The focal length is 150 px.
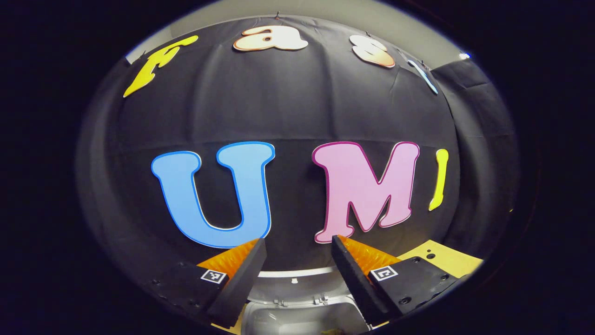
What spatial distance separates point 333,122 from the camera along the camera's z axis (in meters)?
0.320

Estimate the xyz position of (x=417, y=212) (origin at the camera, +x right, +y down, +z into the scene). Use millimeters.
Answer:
(451, 171, 401)

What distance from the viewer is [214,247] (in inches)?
12.32

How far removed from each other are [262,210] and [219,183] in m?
0.117

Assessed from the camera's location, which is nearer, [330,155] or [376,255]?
[376,255]

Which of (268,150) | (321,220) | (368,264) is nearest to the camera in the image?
(368,264)

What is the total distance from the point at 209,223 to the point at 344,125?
428 mm

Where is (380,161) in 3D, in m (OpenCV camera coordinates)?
(0.222, -0.032, 0.350)

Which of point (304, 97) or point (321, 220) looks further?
point (321, 220)

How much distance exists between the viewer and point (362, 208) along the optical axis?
35.9 centimetres

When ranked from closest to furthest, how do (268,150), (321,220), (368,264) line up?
(368,264) → (268,150) → (321,220)

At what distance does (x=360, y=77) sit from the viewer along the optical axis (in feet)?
1.046

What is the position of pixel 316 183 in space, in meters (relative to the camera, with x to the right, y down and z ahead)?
(0.043, 0.029, 0.332)

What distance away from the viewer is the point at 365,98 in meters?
0.326

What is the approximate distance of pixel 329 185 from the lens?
1.098 ft

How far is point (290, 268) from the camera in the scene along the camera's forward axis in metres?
0.367

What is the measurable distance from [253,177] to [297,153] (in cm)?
11.0

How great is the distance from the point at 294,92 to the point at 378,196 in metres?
0.368

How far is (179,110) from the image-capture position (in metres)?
0.250

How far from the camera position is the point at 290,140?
311 millimetres

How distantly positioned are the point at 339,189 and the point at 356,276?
11.23 inches

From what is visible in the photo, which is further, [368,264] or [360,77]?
[360,77]

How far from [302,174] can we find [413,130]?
401mm
